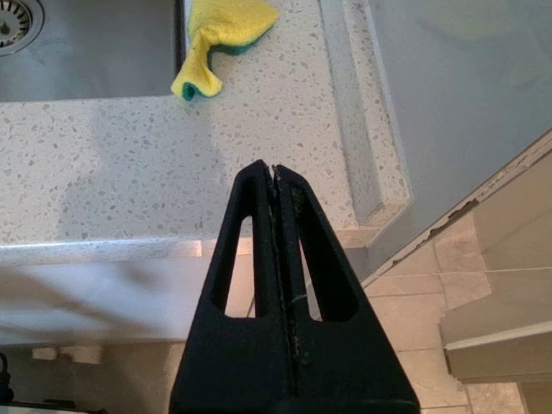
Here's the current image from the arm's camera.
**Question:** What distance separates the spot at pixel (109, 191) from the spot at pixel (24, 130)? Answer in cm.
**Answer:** 7.8 cm.

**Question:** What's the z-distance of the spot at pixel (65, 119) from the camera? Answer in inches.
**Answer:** 12.2 in.

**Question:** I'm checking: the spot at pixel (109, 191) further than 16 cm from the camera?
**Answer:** Yes.

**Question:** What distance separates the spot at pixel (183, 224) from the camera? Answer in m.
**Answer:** 0.291 m.

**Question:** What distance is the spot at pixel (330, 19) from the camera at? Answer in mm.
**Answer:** 344 mm.

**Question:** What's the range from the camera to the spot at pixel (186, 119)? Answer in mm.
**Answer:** 320 mm.

